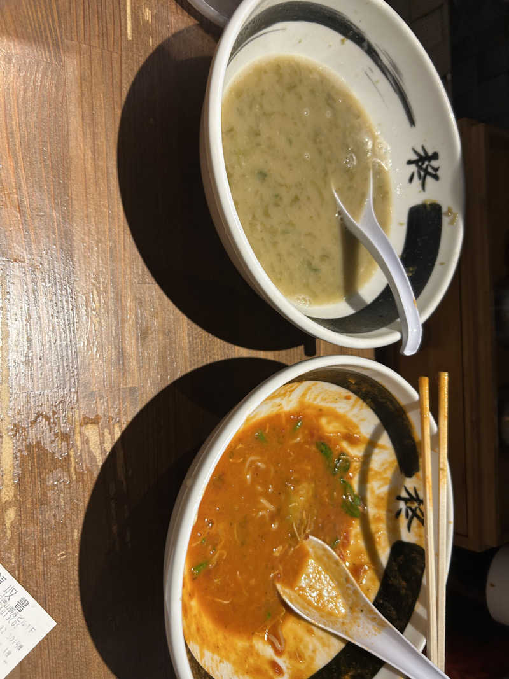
[request] Give me the depth of the pale green soup broth at (301,174). Tell me briefly.
[reply] Somewhere near 46.4 cm.
[request] Is pixel (463,63) more in the foreground than the white plastic spoon at (388,267)? True or false?
[reply] false
[request] Guess how far the wooden chopstick at (443,515) is from the lens. Tell me briefly.
[reply] Looks like 47.0 cm.
[request] I'm trying to figure out if pixel (371,207) or pixel (430,38) is closer to the camera. Which? Tell me briefly.
[reply] pixel (371,207)
[request] Find the distance between the wooden chopstick at (443,515) and the pale green soup broth at (301,174). Tell me briefly.
[reply] roughly 22.1 cm
